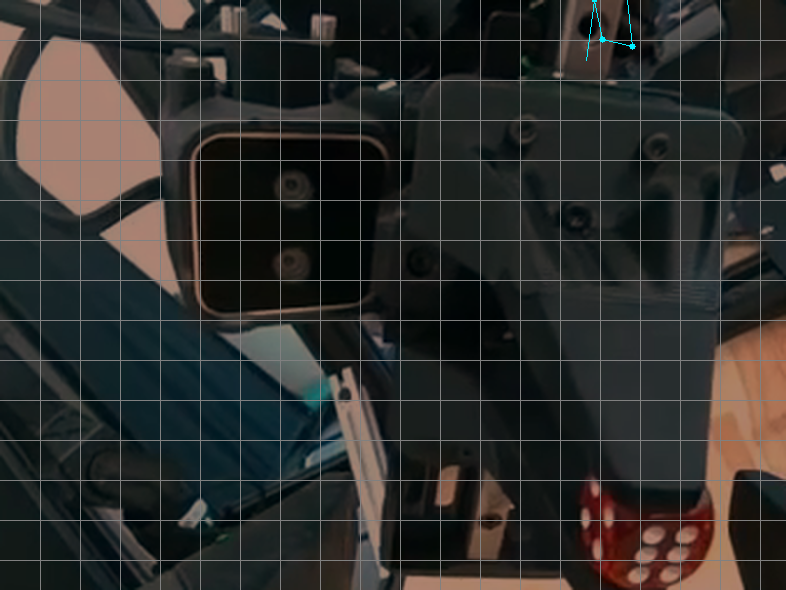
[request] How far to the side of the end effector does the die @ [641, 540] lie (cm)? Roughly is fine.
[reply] Right 1 centimetre.
